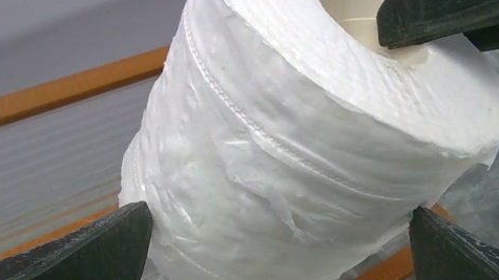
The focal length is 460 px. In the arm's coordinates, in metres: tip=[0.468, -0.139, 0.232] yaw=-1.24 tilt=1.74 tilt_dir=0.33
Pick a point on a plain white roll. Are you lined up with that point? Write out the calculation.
Plain white roll: pixel (314, 132)
Going straight down, the gripper lands at: (277, 215)
Offset right in the picture ≈ 0.012 m
Offset up in the picture ≈ -0.019 m (measured parallel to the ground, though from here the point appears above the landing spot)
Picture right, in the arm's axes = (cos(yaw), sin(yaw)) = (cos(-1.24), sin(-1.24)) = (0.325, -0.946)
Picture up, in the arm's axes = (-sin(yaw), cos(yaw)) = (0.946, 0.325)
Move = offset right × picture right + offset up × picture up = 0.012 × (0.325, -0.946) + (-0.019) × (0.946, 0.325) = (-0.014, -0.018) m
Target = tip + move = (0.468, -0.139) + (-0.014, -0.018) = (0.454, -0.157) m
Length of the move = √((-0.014)² + (-0.018)²) = 0.023 m
Lined up (within 0.02 m)? 0.023 ≥ 0.02, so no
